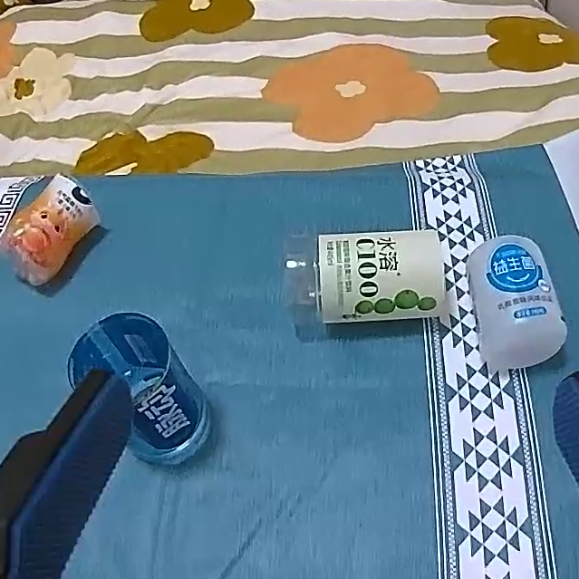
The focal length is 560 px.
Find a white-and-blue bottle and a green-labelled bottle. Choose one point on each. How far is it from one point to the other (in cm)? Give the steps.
White-and-blue bottle: at (518, 302), depth: about 33.8 cm
Green-labelled bottle: at (371, 276), depth: about 36.2 cm
Offset across the image: about 9.4 cm
Depth offset = 36.2 - 33.8 = 2.4 cm
Straight-line distance = sqrt(offset across the image^2 + depth offset^2) = sqrt(9.4^2 + 2.4^2) = 9.7 cm
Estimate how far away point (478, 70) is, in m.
0.948
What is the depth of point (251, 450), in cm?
33.6
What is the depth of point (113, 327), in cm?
31.4
